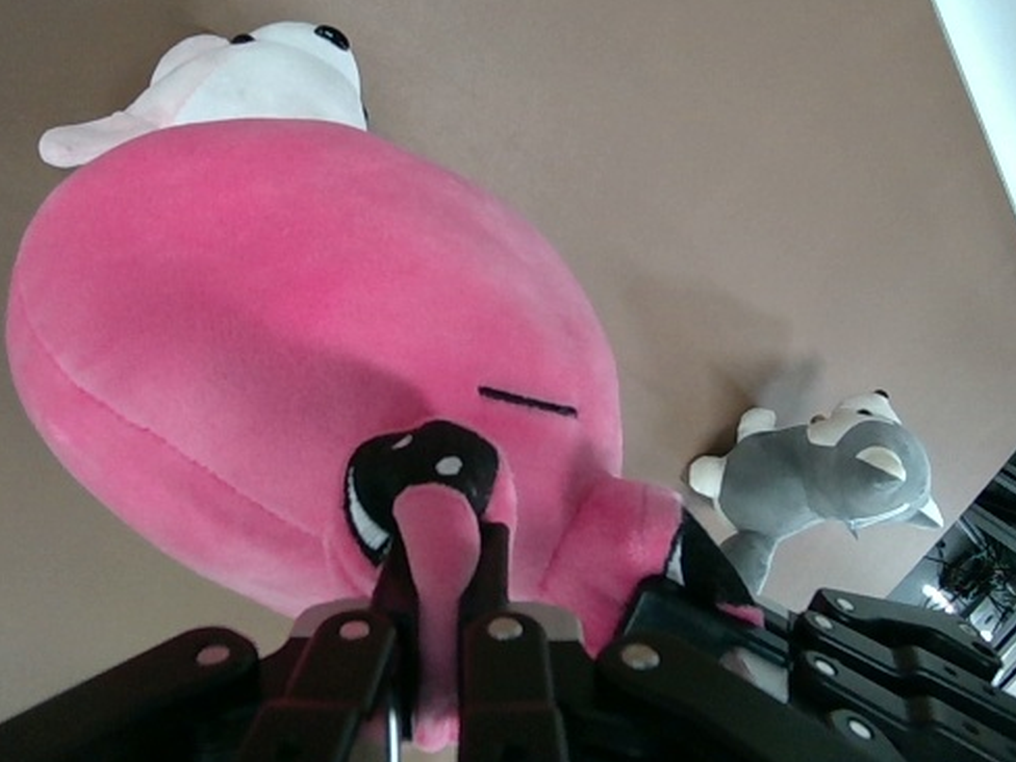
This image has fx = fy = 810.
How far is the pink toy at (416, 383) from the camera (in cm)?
20.7
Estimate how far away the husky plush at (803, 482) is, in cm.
72.7
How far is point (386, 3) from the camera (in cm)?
48.3
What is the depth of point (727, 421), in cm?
79.0
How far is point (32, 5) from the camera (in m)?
0.405
